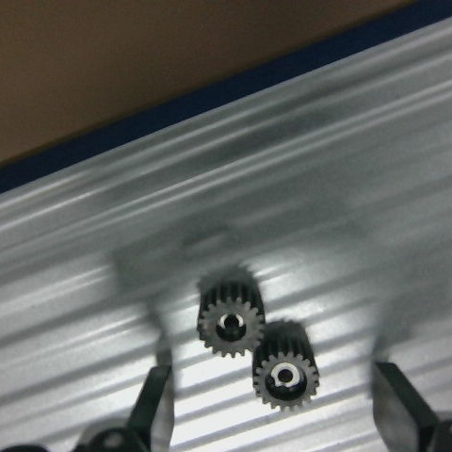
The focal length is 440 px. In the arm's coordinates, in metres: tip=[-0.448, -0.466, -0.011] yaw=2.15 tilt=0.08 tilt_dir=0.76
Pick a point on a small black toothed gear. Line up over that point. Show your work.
Small black toothed gear: pixel (284, 366)
Spot straight below the gripper: (271, 383)
Gap right in the image ≈ 0.003 m
Gap up in the image ≈ 0.014 m
Image right, in the arm's axes = (cos(yaw), sin(yaw)) = (cos(2.15), sin(2.15)) = (-0.547, 0.837)
Image up, in the arm's axes = (-sin(yaw), cos(yaw)) = (-0.837, -0.547)
Move = gap right · image right + gap up · image up = 0.003 · (-0.547, 0.837) + 0.014 · (-0.837, -0.547) = (-0.013, -0.005) m
Target = tip + move = (-0.448, -0.466) + (-0.013, -0.005) = (-0.461, -0.471) m
Length of the move = √((-0.013)² + (-0.005)²) = 0.014 m
Lined up before the move (within 0.02 m)? 0.014 < 0.02, so yes
